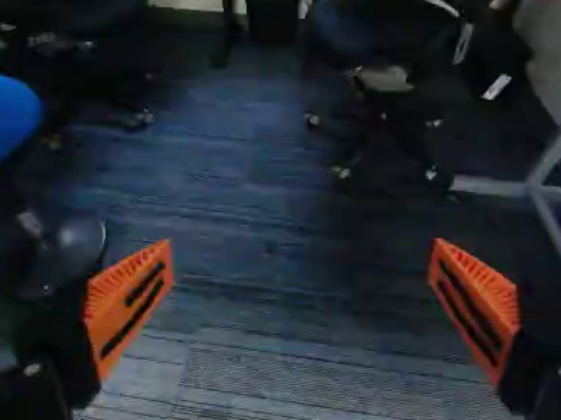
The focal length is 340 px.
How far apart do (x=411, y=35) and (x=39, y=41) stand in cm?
133.7

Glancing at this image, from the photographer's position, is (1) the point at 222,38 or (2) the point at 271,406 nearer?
(2) the point at 271,406

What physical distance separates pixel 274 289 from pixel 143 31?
2.016 meters

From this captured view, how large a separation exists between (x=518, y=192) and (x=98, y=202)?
152.7cm

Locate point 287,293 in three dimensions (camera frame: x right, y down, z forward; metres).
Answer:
(0.023, 0.247, 1.067)

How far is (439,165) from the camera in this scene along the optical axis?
1.401 meters

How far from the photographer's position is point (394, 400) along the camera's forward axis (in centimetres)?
89.5

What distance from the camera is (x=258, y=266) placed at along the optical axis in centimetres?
112.4

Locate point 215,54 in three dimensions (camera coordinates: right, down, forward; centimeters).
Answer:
(-38.6, -92.8, 196.4)

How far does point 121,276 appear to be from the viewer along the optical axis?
147 millimetres

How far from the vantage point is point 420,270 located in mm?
1112

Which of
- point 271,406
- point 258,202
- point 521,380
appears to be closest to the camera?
point 521,380

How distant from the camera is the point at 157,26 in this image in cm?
223.4

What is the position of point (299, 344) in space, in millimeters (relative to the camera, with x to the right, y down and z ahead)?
(53, 360, 980)

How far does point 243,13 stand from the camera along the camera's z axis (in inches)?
86.34

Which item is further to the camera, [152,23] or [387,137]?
[152,23]

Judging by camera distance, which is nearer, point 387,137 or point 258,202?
point 258,202

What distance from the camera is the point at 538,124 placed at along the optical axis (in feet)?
5.065

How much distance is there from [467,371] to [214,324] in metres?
0.693

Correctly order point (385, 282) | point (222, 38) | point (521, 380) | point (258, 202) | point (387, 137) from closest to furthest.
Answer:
point (521, 380) → point (385, 282) → point (258, 202) → point (387, 137) → point (222, 38)

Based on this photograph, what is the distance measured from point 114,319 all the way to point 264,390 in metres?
0.871

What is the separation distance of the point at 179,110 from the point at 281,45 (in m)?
0.879

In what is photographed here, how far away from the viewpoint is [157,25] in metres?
2.249
